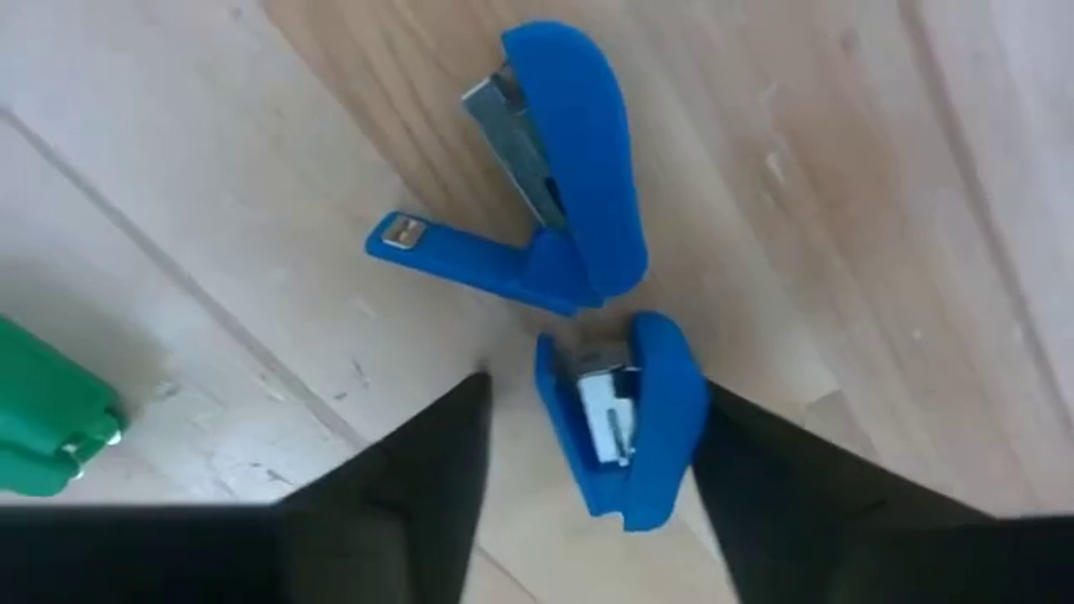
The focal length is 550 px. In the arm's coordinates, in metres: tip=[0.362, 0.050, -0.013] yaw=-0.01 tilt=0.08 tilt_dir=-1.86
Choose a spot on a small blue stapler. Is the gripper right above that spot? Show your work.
Small blue stapler: pixel (621, 421)
Where the gripper would land: (591, 397)
Offset right in the picture ~ 0.004 m
Offset up in the picture ~ 0.006 m, after correcting for the viewing angle (in raw pixels, the point is below the landing spot)
Picture right, in the arm's axes = (cos(yaw), sin(yaw)) = (cos(-0.01), sin(-0.01)) = (1.000, -0.010)
Picture up, in the arm's axes = (-sin(yaw), cos(yaw)) = (0.010, 1.000)
Move = offset right * picture right + offset up * picture up = 0.004 * (1.000, -0.010) + 0.006 * (0.010, 1.000) = (0.004, 0.006) m
Goal = tip + move = (0.362, 0.050) + (0.004, 0.006) = (0.366, 0.056) m
Length of the move = sqrt(0.004**2 + 0.006**2) = 0.007 m
Lined up (within 0.02 m)? 0.007 < 0.02, so yes
